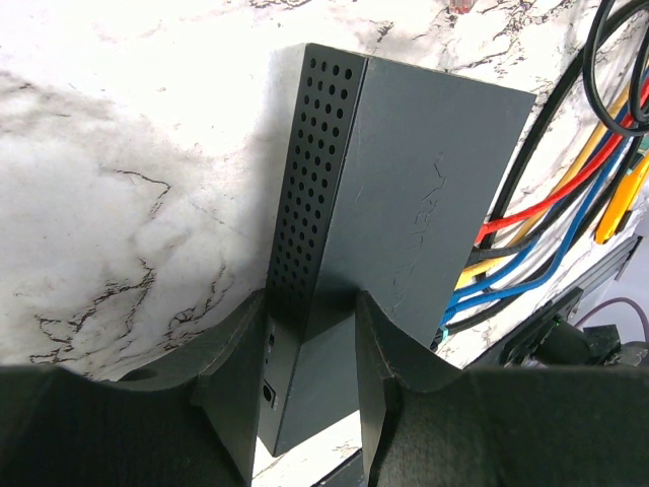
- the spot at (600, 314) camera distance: 73.6 cm
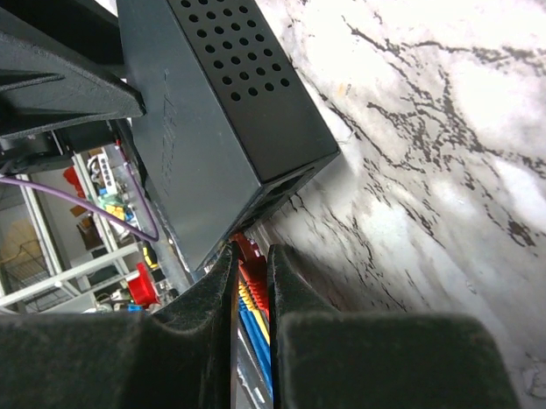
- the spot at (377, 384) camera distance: 2.9 cm
